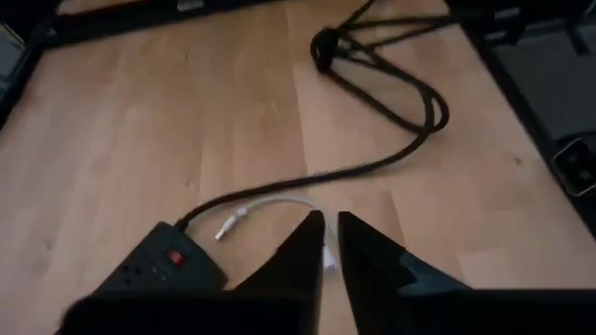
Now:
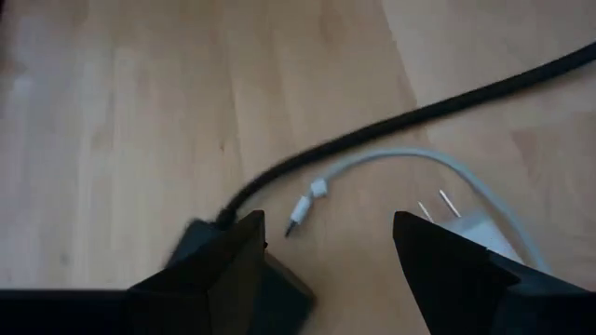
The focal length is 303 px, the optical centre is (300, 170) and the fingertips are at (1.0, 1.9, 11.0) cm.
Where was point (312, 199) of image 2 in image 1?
[237, 219]
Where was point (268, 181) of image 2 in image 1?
[212, 206]
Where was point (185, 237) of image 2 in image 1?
[152, 232]
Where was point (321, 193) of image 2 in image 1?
[243, 215]
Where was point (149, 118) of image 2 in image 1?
[140, 156]
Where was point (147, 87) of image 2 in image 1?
[143, 134]
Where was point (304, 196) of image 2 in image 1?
[233, 216]
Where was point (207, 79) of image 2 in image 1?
[186, 137]
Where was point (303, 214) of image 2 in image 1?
[229, 226]
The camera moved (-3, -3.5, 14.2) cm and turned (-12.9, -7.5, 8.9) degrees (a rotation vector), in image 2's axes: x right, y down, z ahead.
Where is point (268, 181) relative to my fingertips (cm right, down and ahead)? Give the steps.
Match in image 1: (212, 206)
Lens distortion: small
With the camera's turn undone = (212, 206) rotated by (12.9, 7.5, -8.9) degrees = (255, 147)
Disparity in y = 147 - 181 = -34 px
Pixels from centre = 147 - 170 = -23 px
Depth = (focal length · move down - pixels from centre · move ahead) / disparity = (303 · (-3.5) - (-23) · 14.2) / (-34) = (-1060.5 - (-326.6)) / (-34) = -733.9 / (-34) = 21.6 cm
Right of the camera = (x - centre x) · depth / focal length = (268 - 300) · 21.6 / 303 = -2.3 cm
Down from the camera = (y - centre y) · depth / focal length = (181 - 170) · 21.6 / 303 = 0.8 cm
From the fingertips = (right, down, depth) - fingertips = (-2.3, 0.8, 21.6) - (1.0, 1.9, 11.0) = (-3.3, -1.1, 10.6) cm
Would closing now pinch that exact spot? no
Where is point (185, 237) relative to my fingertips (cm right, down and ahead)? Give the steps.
Match in image 1: (152, 232)
Lens distortion: small
With the camera's turn undone = (152, 232) rotated by (12.9, 7.5, -8.9) degrees = (207, 179)
Disparity in y = 179 - 237 = -58 px
Pixels from centre = 179 - 170 = 9 px
Depth = (focal length · move down - pixels from centre · move ahead) / disparity = (303 · (-3.5) - 9 · 14.2) / (-58) = (-1060.5 - 127.8) / (-58) = -1188.3 / (-58) = 20.5 cm
Right of the camera = (x - centre x) · depth / focal length = (185 - 300) · 20.5 / 303 = -7.8 cm
Down from the camera = (y - centre y) · depth / focal length = (237 - 170) · 20.5 / 303 = 4.5 cm
From the fingertips = (right, down, depth) - fingertips = (-7.8, 4.5, 20.5) - (1.0, 1.9, 11.0) = (-8.8, 2.6, 9.5) cm
Would closing now pinch that exact spot? no
